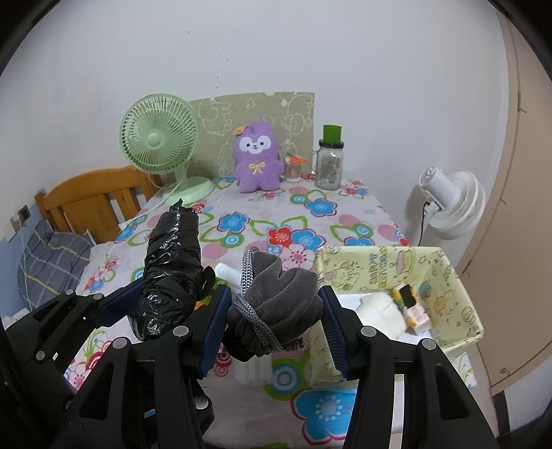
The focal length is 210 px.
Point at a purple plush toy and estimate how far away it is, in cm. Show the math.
Location: (257, 159)
Edge pixels: (234, 159), (279, 154)
Size in the image = √((279 - 234)² + (159 - 154)²) = 45 px
True size ≈ 13.0 cm
Distance = focal length × true size / size in the image = 210 × 13.0 / 45 = 60.7 cm
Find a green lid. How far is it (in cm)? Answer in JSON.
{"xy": [332, 134], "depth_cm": 51.1}
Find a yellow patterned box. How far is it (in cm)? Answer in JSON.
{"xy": [445, 269], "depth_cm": 22.1}
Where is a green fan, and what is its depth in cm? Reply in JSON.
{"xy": [160, 138], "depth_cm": 41.1}
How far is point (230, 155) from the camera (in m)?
0.673
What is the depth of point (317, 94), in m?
0.550
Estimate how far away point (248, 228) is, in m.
0.461
